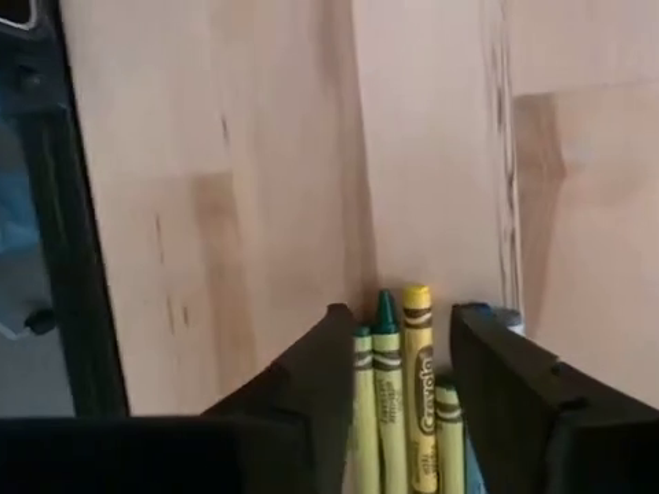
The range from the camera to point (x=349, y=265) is 14.2 centimetres.
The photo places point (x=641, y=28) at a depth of 11.5 centimetres.
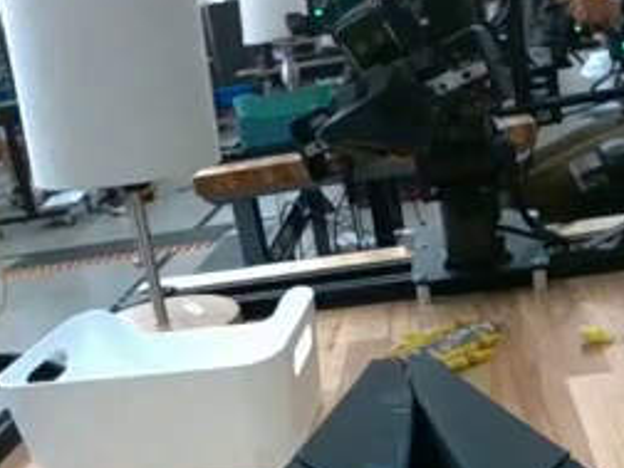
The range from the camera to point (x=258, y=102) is 216.0 centimetres.
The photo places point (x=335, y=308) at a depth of 78.0 centimetres.
